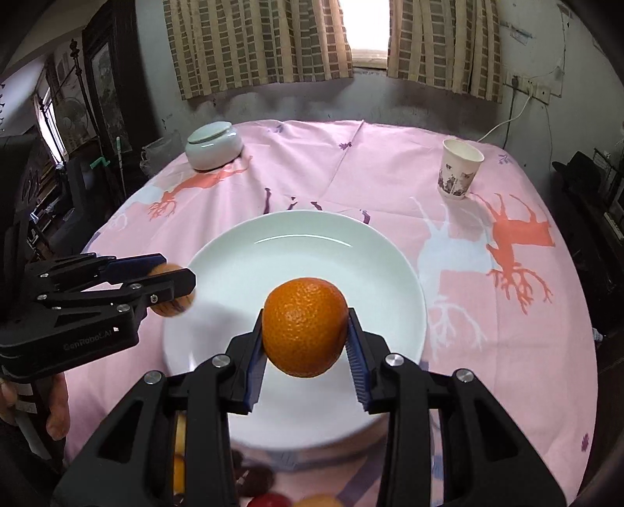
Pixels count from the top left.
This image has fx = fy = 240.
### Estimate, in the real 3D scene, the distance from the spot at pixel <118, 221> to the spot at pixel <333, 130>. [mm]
Approx. 542 millimetres.

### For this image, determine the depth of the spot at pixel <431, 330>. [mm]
Approx. 207 millimetres.

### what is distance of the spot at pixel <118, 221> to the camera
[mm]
Approx. 394 millimetres.

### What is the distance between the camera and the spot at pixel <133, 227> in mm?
Approx. 378 millimetres.

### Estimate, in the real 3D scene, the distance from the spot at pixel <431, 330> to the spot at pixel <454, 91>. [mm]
Approx. 826 millimetres.

